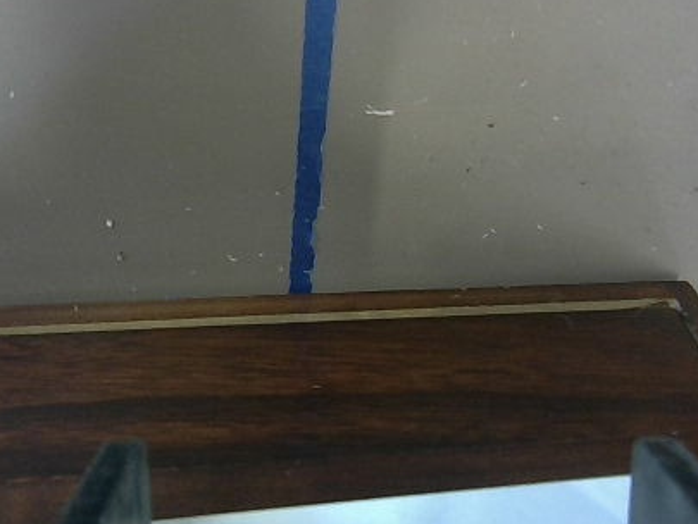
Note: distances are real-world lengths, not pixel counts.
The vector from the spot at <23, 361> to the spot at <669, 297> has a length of 25.7 centimetres.
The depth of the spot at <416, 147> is 29.1 centimetres.
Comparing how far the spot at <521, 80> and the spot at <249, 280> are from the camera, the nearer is the spot at <521, 80>.
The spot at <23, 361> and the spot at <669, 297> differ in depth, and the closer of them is the spot at <23, 361>.
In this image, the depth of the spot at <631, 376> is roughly 30.4 centimetres.
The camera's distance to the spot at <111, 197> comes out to 28.9 centimetres.
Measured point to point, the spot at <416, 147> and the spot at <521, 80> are 4.3 centimetres apart.
